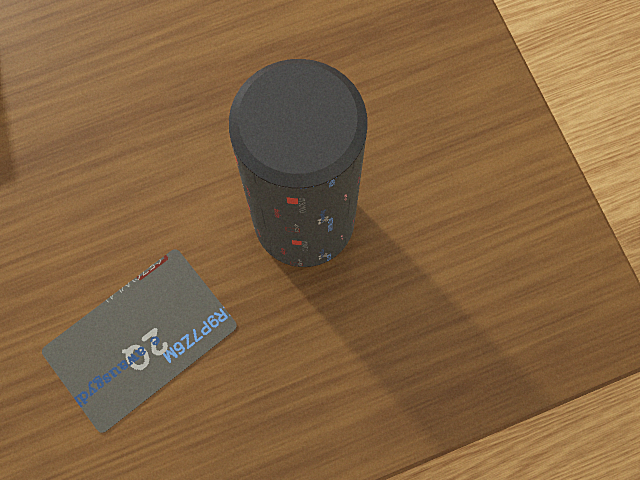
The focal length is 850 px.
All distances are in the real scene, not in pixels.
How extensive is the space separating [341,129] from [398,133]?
0.149 metres

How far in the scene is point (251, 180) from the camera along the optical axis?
330 millimetres

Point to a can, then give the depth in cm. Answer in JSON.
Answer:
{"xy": [300, 158], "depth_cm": 31.5}

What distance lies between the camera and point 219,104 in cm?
46.6

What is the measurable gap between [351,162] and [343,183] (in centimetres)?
1.5

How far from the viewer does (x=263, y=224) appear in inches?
15.17

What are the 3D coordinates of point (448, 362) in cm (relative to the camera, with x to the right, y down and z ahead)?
(6.5, 6.2, 42.9)

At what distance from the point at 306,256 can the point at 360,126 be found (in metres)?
0.111

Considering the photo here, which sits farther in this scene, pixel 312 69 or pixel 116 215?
pixel 116 215

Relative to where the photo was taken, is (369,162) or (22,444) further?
(369,162)

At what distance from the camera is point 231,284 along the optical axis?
1.441 feet

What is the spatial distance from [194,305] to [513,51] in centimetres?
22.5

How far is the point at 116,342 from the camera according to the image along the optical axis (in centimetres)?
43.0

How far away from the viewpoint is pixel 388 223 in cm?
44.8

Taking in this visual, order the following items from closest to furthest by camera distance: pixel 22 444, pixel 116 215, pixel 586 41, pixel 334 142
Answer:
pixel 334 142 → pixel 22 444 → pixel 116 215 → pixel 586 41

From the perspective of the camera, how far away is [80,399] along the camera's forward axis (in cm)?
42.3

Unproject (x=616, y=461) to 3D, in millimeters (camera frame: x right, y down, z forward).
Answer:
(390, 292, 1117)

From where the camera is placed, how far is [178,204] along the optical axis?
45.1 cm
